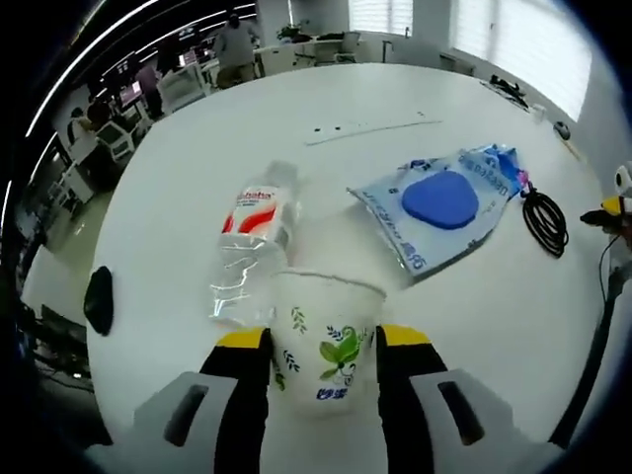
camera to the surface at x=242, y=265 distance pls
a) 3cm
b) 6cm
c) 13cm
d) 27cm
c

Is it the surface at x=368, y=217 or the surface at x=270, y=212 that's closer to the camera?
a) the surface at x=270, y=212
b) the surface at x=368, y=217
a

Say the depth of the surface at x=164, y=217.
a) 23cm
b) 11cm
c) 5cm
a

